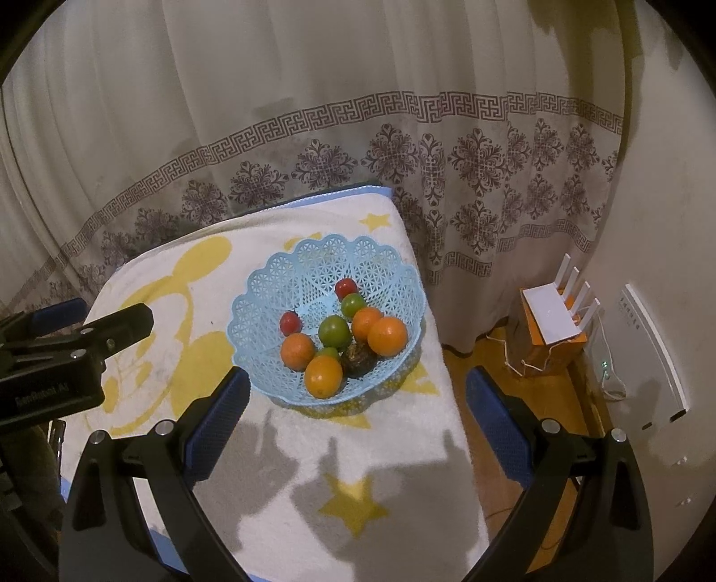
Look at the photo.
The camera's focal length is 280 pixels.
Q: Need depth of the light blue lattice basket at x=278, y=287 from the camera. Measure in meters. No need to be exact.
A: Its depth is about 0.34 m.
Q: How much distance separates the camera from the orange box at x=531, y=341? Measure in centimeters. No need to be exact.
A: Looks like 73 cm.
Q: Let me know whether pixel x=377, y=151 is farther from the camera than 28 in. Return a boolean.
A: false
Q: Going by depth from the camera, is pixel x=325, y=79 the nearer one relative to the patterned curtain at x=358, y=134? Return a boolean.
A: true
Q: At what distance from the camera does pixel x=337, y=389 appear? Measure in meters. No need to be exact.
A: The depth is 0.24 m.
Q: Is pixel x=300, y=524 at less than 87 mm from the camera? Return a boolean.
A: false
